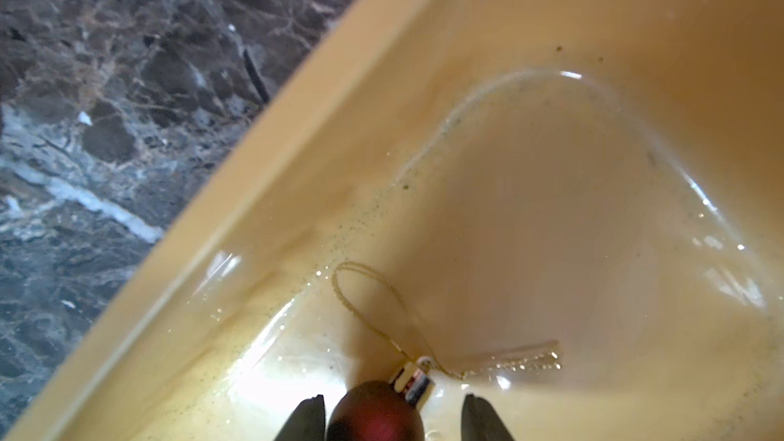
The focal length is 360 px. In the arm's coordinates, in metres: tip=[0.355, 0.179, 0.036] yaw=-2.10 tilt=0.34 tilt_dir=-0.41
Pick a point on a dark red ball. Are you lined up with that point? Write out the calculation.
Dark red ball: at (375, 425)
Where the gripper would land: (392, 418)
Gap right in the image ~ -0.005 m
Gap up in the image ~ -0.002 m
Image right, in the arm's axes = (cos(yaw), sin(yaw)) = (cos(-2.10), sin(-2.10)) = (-0.505, -0.863)
Image up, in the arm's axes = (-sin(yaw), cos(yaw)) = (0.863, -0.505)
Move = gap right * image right + gap up * image up = -0.005 * (-0.505, -0.863) + (-0.002) * (0.863, -0.505) = (0.001, 0.005) m
Goal = tip + move = (0.355, 0.179) + (0.001, 0.005) = (0.356, 0.184) m
Distance to move = sqrt(0.001**2 + 0.005**2) = 0.005 m
Lined up (within 0.02 m)? 0.005 < 0.02, so yes
